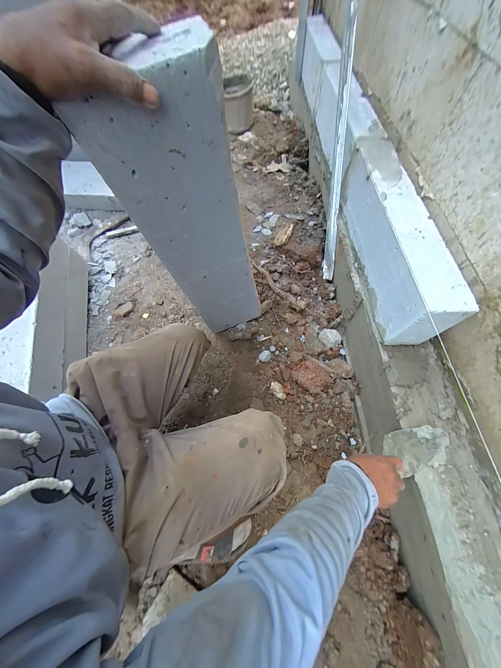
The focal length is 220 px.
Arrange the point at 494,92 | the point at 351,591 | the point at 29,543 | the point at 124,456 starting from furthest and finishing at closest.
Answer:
the point at 351,591 → the point at 494,92 → the point at 124,456 → the point at 29,543

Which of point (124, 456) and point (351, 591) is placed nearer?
point (124, 456)

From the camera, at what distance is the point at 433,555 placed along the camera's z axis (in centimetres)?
45.3

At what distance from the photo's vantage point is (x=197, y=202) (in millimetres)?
356

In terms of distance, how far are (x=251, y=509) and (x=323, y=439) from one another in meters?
0.403

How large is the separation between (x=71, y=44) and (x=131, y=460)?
18.98 inches

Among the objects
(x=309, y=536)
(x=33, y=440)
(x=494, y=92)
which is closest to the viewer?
(x=33, y=440)

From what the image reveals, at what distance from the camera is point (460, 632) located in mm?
387

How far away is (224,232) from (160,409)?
1.243 feet

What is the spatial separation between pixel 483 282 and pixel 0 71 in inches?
29.28

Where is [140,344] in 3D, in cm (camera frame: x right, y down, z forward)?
(-24.3, 2.3, 49.5)

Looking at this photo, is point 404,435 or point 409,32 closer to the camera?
point 404,435

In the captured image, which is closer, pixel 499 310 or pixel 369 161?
pixel 499 310

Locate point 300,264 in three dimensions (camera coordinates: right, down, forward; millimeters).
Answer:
(203, -285, 915)

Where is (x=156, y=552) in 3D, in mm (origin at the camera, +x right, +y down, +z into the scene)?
(-132, 309, 315)

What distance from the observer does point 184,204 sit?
1.152 ft

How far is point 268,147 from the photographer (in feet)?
4.353

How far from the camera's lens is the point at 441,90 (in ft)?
1.766

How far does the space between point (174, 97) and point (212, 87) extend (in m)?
0.045

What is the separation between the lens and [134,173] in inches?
11.60

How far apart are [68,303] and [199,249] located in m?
0.649

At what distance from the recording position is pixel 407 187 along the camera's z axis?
0.607m

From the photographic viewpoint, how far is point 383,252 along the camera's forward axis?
0.586 meters
